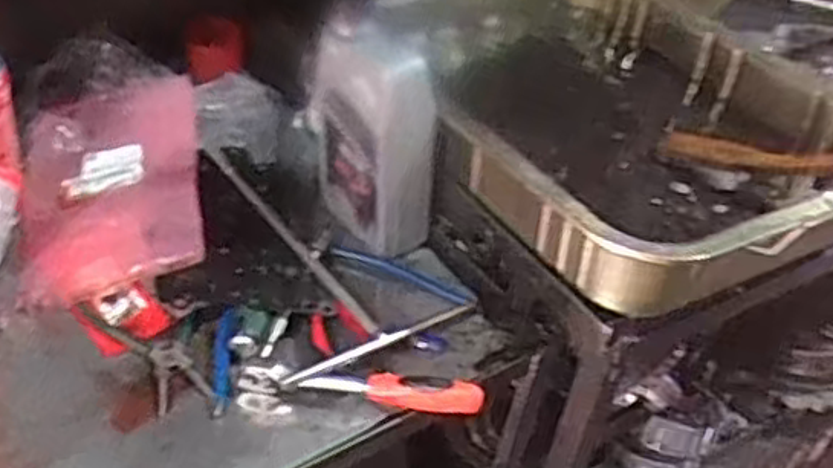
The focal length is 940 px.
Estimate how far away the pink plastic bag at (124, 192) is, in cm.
93.0
